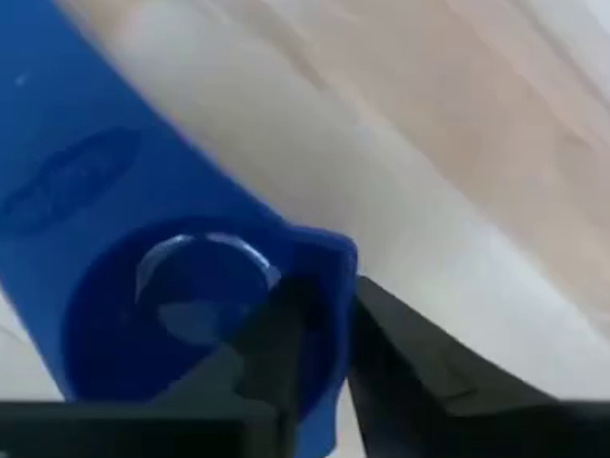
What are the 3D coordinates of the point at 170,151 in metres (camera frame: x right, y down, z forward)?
(-0.027, -0.015, 0.101)

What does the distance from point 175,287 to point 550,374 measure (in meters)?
0.096

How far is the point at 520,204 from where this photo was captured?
0.119 metres

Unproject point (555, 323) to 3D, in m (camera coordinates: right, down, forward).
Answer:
(0.061, 0.023, 0.130)

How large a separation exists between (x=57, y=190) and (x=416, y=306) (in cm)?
8.3

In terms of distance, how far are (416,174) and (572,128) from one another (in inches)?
1.41

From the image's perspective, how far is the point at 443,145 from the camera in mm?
113

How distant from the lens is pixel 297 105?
0.106 meters

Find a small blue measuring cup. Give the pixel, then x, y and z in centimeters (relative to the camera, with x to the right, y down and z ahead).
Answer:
(127, 304), at (-3.8, 1.6, 10.7)

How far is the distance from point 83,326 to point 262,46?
0.069 metres

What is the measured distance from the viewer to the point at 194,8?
0.319 feet

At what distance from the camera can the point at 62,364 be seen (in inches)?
4.30

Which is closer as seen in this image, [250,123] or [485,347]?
[250,123]

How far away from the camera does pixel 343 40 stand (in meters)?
0.103

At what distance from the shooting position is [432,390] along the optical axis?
63 mm

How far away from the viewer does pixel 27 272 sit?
10.3 centimetres

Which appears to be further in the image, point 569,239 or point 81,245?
point 569,239

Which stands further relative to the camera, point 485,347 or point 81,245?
point 485,347
